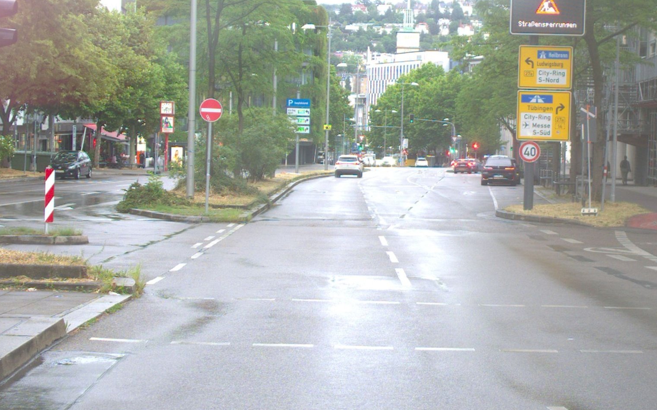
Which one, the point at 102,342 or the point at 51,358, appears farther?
the point at 102,342

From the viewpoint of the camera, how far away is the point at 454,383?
35.7 ft

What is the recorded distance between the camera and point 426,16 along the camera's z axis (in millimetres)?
41497

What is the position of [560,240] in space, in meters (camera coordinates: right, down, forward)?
(4.88, 0.74, 31.05)

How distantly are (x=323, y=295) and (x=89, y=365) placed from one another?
621cm

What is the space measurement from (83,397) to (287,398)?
1348 millimetres

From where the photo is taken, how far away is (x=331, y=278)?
19.9m

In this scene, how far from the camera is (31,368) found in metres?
10.9

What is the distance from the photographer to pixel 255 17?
57344 millimetres

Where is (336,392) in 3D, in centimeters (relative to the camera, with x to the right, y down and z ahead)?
(6, 128, 1017)

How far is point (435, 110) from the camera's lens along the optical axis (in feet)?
138

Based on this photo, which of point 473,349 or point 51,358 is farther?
point 473,349

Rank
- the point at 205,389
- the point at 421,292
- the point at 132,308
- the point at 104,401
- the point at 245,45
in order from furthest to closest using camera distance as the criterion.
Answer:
the point at 245,45 → the point at 421,292 → the point at 132,308 → the point at 205,389 → the point at 104,401

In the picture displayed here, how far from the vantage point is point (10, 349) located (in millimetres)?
10893

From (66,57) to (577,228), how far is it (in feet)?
136

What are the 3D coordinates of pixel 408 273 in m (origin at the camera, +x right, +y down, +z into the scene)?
(1.13, 0.97, 21.06)

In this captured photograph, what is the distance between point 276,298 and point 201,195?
2584 cm

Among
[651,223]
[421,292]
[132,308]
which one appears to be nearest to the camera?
[132,308]

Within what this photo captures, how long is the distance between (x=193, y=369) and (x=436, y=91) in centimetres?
3138

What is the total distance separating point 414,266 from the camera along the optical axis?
22660 millimetres

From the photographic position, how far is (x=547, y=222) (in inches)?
1495

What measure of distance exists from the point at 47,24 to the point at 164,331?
2482 inches
